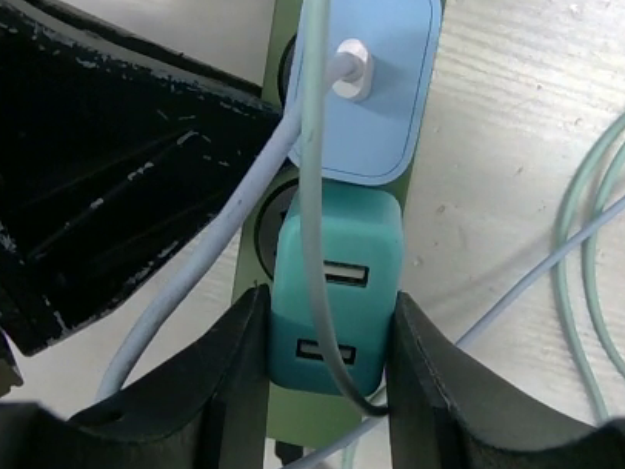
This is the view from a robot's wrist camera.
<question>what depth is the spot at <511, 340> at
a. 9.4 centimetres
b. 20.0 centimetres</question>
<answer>b. 20.0 centimetres</answer>
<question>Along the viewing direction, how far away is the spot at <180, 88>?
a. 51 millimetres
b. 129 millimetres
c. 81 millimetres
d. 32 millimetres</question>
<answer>b. 129 millimetres</answer>
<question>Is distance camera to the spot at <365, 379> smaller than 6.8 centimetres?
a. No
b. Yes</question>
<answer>a. No</answer>
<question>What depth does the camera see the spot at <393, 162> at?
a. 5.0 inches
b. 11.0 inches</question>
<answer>a. 5.0 inches</answer>
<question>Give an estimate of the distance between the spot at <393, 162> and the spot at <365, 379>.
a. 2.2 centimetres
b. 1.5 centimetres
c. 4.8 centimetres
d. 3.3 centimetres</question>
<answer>c. 4.8 centimetres</answer>
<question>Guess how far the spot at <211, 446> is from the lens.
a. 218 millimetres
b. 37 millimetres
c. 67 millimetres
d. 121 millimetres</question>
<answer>c. 67 millimetres</answer>
